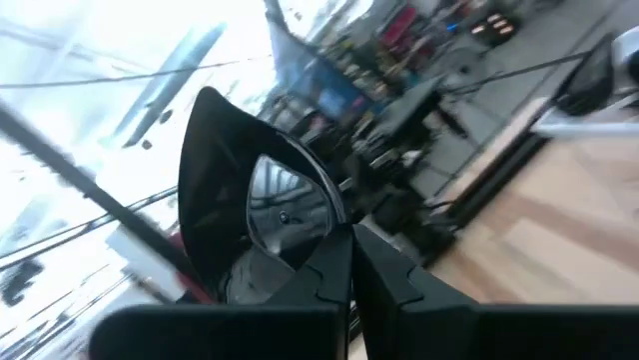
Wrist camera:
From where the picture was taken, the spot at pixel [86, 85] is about 3.34 m away.
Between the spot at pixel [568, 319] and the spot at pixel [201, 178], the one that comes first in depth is the spot at pixel [568, 319].
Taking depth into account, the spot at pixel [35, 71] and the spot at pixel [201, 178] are 3.98 m apart.
